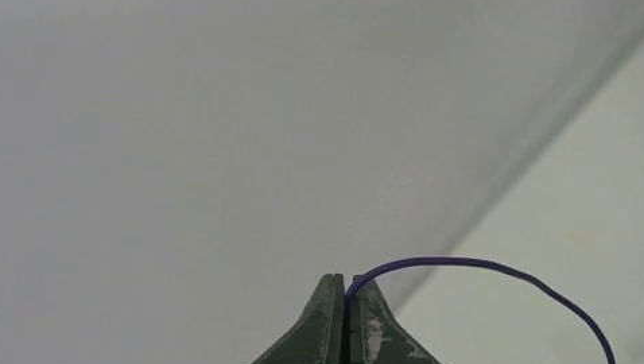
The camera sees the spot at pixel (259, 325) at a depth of 58.8cm.
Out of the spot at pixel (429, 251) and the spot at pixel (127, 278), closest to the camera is the spot at pixel (127, 278).
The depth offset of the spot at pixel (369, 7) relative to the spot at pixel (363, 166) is -8.0cm.
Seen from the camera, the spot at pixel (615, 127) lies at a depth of 49.1cm.
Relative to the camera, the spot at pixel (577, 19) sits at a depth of 49.9cm.
